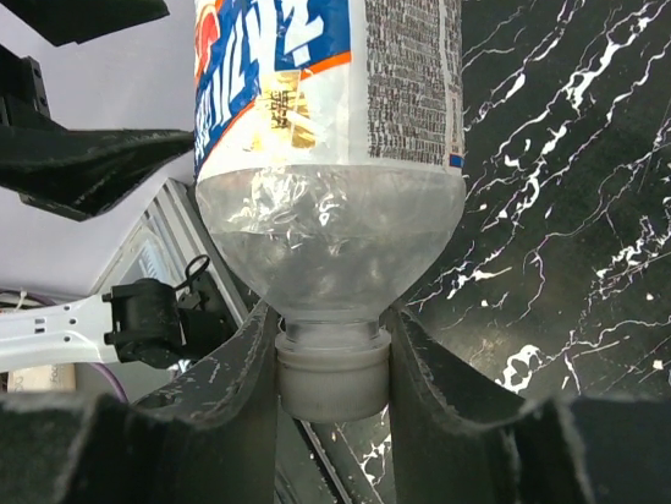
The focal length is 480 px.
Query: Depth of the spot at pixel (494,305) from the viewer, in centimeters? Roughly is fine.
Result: I'd estimate 42cm.
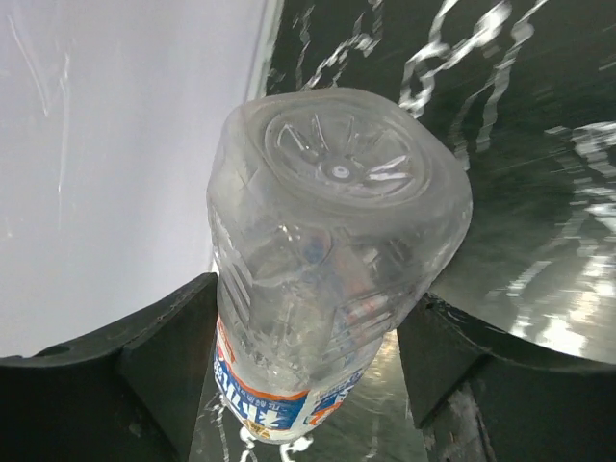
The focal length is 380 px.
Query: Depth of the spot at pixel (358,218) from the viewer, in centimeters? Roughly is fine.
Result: I'd estimate 10cm.
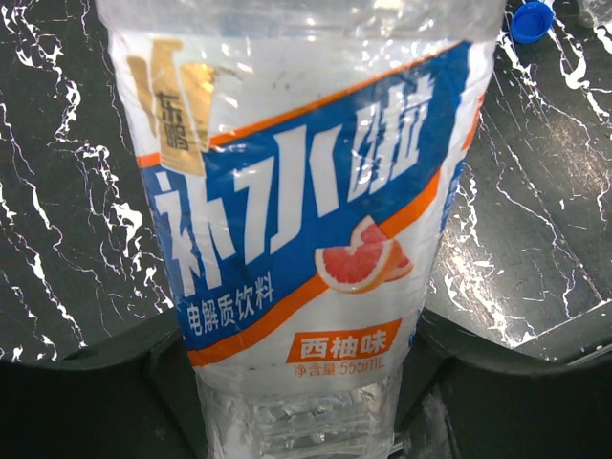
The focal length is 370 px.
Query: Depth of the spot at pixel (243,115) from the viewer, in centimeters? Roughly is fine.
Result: I'd estimate 5cm.
